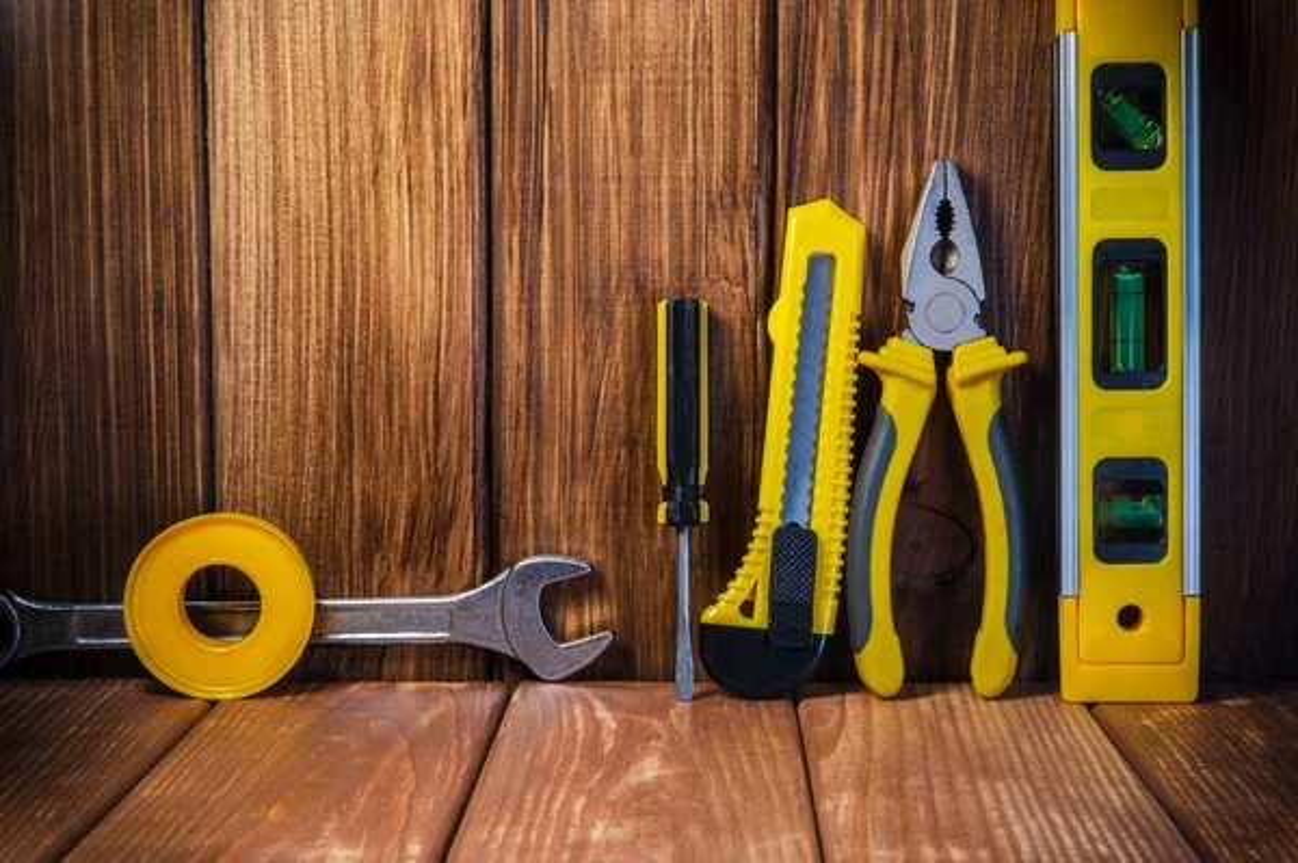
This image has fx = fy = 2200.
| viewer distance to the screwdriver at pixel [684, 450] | 73 cm |
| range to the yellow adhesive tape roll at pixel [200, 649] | 75 cm |
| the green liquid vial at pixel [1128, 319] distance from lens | 74 cm |
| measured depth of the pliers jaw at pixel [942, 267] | 73 cm |
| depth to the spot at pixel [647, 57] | 75 cm |
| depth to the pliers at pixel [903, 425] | 73 cm |
